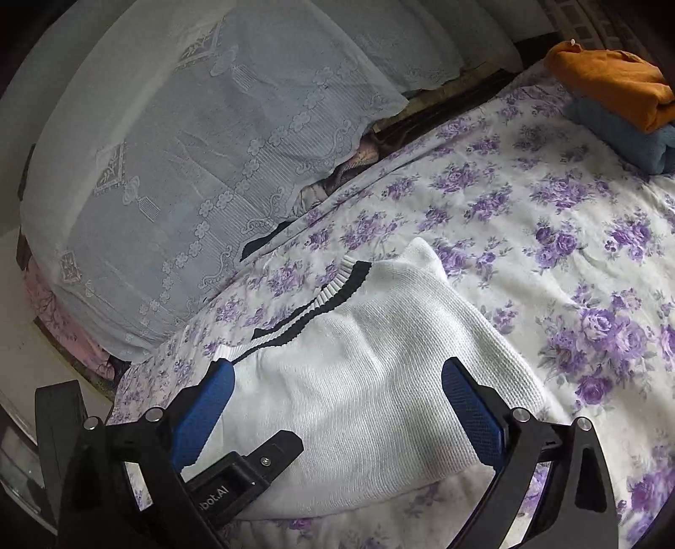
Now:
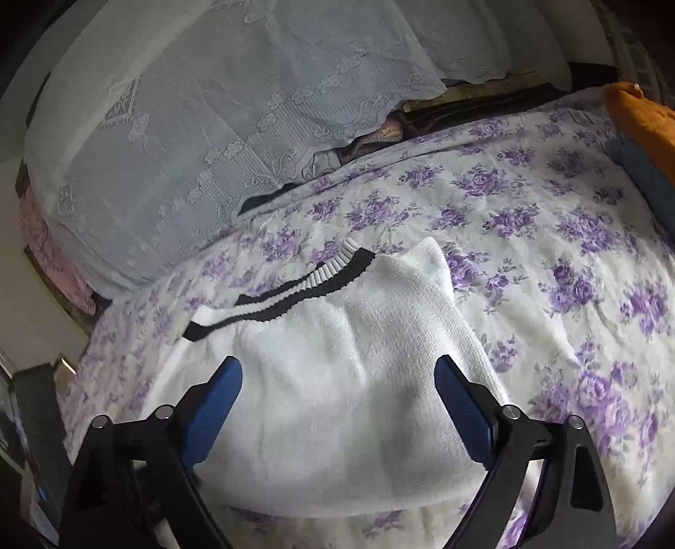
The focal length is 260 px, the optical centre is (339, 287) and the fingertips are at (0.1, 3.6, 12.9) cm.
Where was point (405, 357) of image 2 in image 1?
[412, 338]
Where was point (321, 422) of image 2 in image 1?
[346, 416]
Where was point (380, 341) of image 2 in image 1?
[388, 331]
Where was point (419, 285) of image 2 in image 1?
[414, 276]
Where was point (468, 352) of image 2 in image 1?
[470, 321]
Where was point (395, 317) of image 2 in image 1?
[397, 308]
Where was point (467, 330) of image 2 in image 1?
[465, 303]
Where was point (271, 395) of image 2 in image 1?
[298, 405]
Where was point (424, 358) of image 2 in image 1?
[428, 333]
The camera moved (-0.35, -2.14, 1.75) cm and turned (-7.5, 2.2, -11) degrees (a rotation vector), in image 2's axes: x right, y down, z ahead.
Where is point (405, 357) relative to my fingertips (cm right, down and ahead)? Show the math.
Match in image 1: (412, 338)
Lens distortion: small
Corrected for the turn = (412, 338) rotated by (7.5, -2.2, 11) degrees = (393, 315)
Disparity in y = 315 − 357 = -42 px
Pixels from centre = 315 − 287 = 28 px
Depth = (focal length × move down − pixels from centre × move ahead) ÷ disparity = (260 × (-2.14) − 28 × 1.75) ÷ (-42) = (-556.4 − 49) ÷ (-42) = -605.4 ÷ (-42) = 14.4 cm
Right of the camera ≈ 3.9 cm
Down from the camera ≈ 4.0 cm
Offset = (right, down, depth) − fingertips = (3.9, 4.0, 14.4) − (0.1, 3.6, 12.9) = (3.8, 0.4, 1.5) cm
Would closing now pinch that exact spot? maybe
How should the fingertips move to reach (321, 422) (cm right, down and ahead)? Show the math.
Match in image 1: (346, 416)
Lens distortion: noticeable, but triangulation still works here
Corrected for the turn = (346, 416) rotated by (7.5, -2.2, 11) degrees = (316, 374)
Disparity in y = 374 − 422 = -48 px
Pixels from centre = 374 − 287 = 87 px
Depth = (focal length × move down − pixels from centre × move ahead) ÷ disparity = (260 × (-2.14) − 87 × 1.75) ÷ (-48) = (-556.4 − 152.25) ÷ (-48) = -708.65 ÷ (-48) = 14.8 cm
Right of the camera ≈ -1.1 cm
Down from the camera ≈ 8.4 cm
Offset = (right, down, depth) − fingertips = (-1.1, 8.4, 14.8) − (0.1, 3.6, 12.9) = (-1.2, 4.8, 1.9) cm
Would closing now pinch that exact spot? no
